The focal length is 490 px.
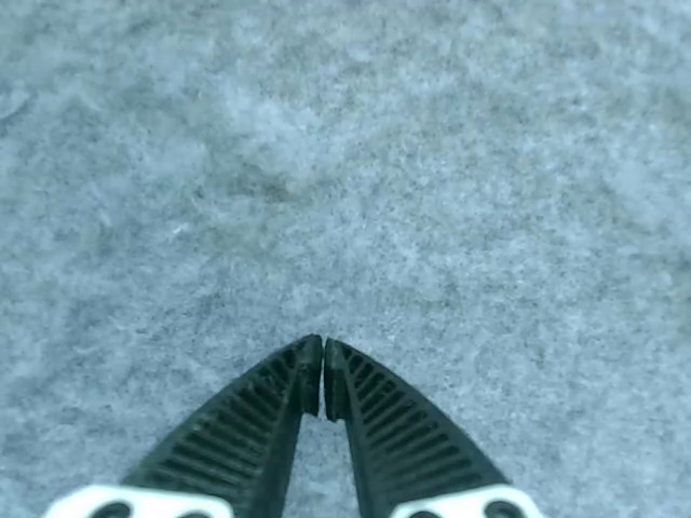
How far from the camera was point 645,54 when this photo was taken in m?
0.15

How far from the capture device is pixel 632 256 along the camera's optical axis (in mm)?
138

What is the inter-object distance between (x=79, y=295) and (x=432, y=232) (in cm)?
10.3

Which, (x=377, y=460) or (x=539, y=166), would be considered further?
(x=539, y=166)

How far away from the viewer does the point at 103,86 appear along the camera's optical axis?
0.15 metres

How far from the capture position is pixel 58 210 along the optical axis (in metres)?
0.14

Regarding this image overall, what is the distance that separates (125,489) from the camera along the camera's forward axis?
7.3 centimetres

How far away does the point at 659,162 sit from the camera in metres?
0.14

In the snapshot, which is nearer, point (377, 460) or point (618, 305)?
point (377, 460)

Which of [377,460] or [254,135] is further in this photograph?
[254,135]

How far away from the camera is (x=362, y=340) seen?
0.14 metres

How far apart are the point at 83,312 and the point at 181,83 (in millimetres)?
73

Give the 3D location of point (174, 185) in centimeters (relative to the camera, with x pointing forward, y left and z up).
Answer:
(14.4, 5.4, 2.2)

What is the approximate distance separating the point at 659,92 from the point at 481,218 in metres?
0.07

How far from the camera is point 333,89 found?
0.482 feet

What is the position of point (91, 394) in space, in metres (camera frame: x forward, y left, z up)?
(0.135, 0.074, -0.037)

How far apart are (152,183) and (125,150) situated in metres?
0.01

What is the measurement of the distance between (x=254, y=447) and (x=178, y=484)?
0.01 meters

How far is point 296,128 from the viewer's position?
14.5 centimetres

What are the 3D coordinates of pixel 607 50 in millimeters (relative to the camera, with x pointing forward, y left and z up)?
(147, -75, 63)

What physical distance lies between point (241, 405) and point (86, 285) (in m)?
0.07
